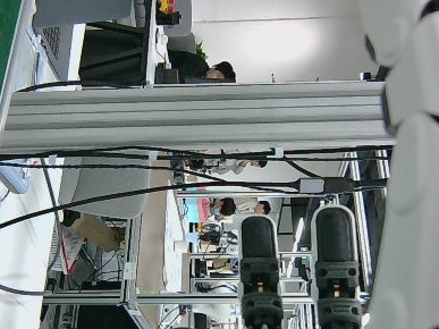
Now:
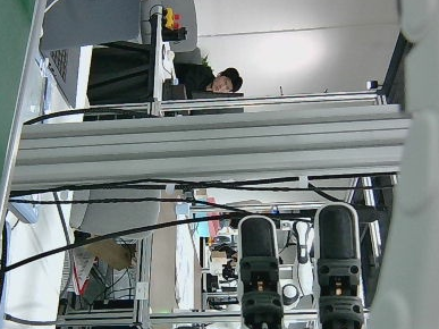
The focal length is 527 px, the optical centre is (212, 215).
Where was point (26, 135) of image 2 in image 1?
[16, 102]
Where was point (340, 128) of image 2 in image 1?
[314, 103]
